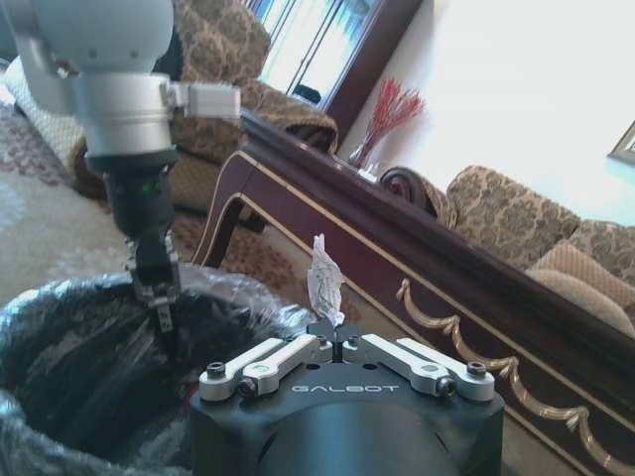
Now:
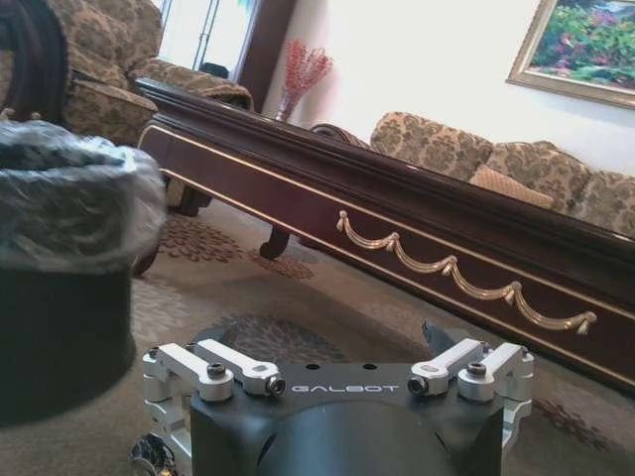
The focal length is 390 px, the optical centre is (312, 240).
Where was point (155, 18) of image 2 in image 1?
[265, 43]
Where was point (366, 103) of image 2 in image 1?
[450, 151]
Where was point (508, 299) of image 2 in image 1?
[570, 425]
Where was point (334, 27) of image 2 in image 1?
[433, 71]
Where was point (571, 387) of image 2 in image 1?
out of view
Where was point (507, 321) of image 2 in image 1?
[564, 448]
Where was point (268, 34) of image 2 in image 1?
[366, 68]
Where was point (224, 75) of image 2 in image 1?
[316, 100]
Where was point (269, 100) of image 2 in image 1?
[354, 130]
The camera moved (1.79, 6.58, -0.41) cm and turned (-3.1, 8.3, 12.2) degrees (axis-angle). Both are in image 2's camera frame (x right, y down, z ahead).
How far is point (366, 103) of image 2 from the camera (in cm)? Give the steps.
In image 1: (450, 151)
Lens distortion: small
With the camera's turn undone = (450, 151) rotated by (3.1, -8.3, -12.2) degrees = (368, 111)
Parallax in y = 111 − 103 = 8 px, too small to triangulate
Estimated depth ≈ 297.4 cm
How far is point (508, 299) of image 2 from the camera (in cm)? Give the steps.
In image 1: (570, 425)
Lens distortion: small
With the camera's turn undone = (570, 425) rotated by (3.1, -8.3, -12.2) degrees = (519, 339)
Parallax in y = 339 − 299 = 40 px
Pixels from centre = 339 − 240 = 99 px
Depth = (focal length × move down − pixels from centre × move ahead) / parallax = (390 × 6.58 − 99 × (-0.41)) / 40 = (2566.2 − (-40.59)) / 40 = 2606.79 / 40 = 65.2 cm
